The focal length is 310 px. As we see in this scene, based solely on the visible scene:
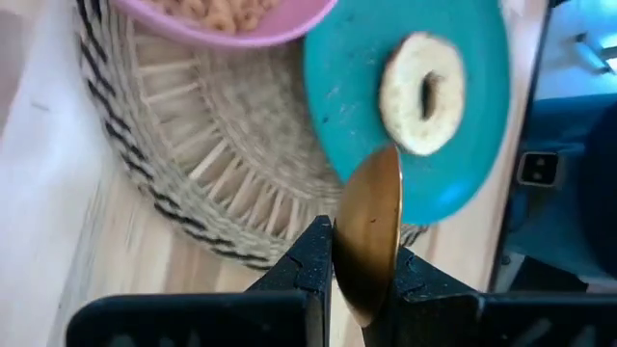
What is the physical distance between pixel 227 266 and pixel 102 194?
0.297 feet

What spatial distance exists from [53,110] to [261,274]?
0.532ft

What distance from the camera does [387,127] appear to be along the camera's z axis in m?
0.263

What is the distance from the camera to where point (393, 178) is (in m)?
0.077

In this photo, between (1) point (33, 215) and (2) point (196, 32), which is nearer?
(2) point (196, 32)

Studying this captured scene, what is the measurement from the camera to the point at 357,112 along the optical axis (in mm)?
253

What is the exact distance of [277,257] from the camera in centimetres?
23.3

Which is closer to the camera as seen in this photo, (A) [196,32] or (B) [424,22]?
(A) [196,32]

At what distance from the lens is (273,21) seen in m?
0.182

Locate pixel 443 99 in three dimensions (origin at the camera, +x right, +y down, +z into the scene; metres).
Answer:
(0.121, -0.070, 0.283)

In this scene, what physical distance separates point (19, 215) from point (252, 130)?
13.7 cm

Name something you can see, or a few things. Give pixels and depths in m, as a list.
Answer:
- small spoon [371, 231]: 0.076 m

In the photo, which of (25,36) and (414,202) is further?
(414,202)

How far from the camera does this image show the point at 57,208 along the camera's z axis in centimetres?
17.0

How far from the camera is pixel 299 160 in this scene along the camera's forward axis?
0.790 ft

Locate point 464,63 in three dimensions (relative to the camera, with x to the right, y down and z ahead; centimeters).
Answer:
(15.7, -11.7, 32.0)

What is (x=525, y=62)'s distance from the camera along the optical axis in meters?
0.424

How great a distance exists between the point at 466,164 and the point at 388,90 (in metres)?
0.138
